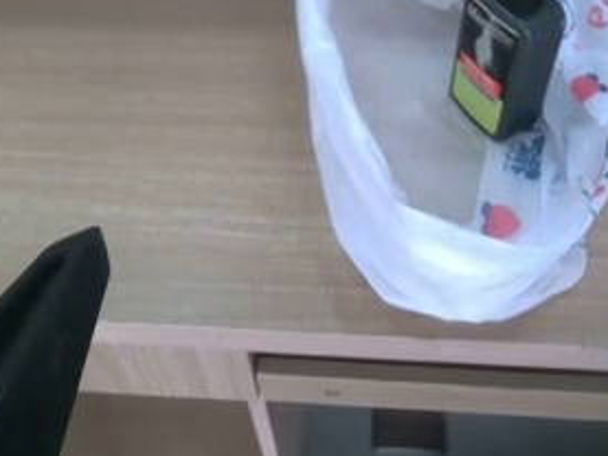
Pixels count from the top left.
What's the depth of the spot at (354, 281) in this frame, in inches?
16.9 in

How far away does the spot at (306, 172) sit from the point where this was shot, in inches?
19.0 in

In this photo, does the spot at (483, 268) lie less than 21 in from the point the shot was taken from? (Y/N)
Y

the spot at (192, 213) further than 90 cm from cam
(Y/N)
N

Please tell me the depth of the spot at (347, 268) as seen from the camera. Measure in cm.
43.6 cm

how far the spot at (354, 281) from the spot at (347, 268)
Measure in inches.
0.4 in

